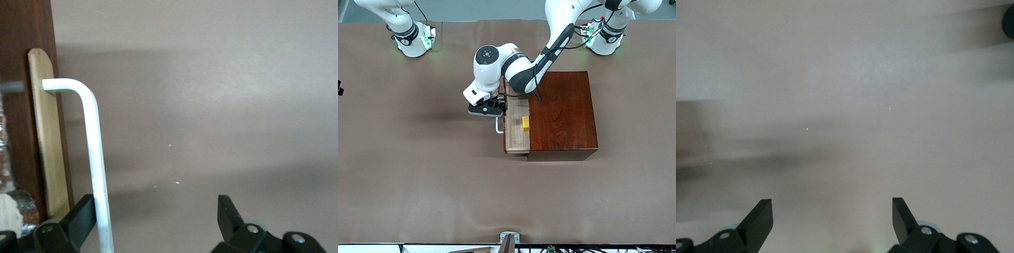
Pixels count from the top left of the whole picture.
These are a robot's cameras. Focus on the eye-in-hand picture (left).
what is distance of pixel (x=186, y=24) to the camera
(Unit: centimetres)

28.9 centimetres

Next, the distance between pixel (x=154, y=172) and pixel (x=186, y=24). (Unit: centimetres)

21.5 centimetres

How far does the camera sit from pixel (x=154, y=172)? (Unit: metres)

0.291 metres

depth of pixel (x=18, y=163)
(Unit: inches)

4.6 inches

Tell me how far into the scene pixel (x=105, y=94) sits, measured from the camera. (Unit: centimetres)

28.2 centimetres

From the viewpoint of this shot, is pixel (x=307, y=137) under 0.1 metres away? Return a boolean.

false

